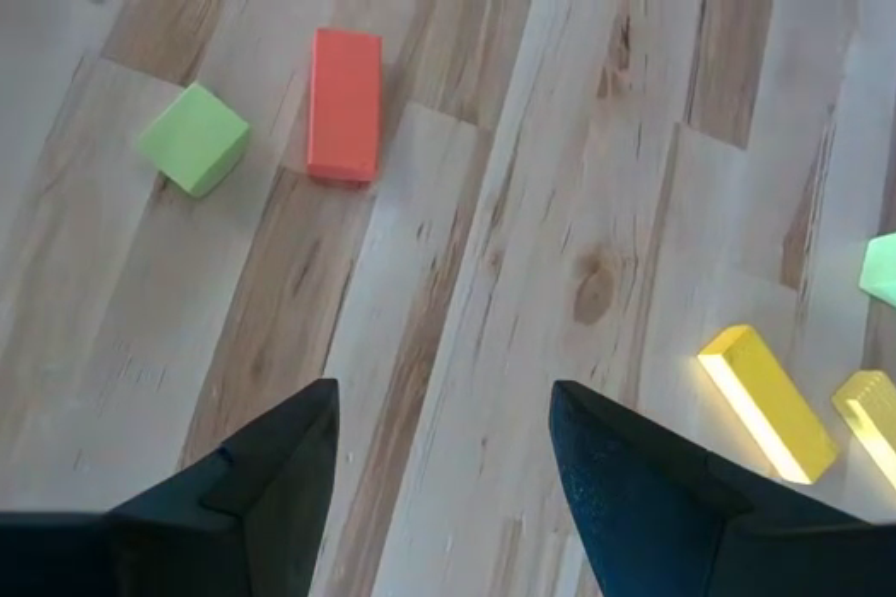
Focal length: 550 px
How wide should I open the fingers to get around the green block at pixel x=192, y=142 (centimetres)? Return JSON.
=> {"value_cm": 3.5}
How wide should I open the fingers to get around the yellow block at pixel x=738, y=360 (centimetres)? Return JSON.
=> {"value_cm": 2.8}
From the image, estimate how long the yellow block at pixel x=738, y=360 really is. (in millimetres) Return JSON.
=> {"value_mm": 79}
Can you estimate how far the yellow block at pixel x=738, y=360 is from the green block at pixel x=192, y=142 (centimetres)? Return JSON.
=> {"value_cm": 25.7}
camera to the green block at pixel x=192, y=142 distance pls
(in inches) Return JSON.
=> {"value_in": 8.4}
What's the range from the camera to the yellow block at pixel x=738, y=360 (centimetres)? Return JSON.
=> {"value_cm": 25.5}
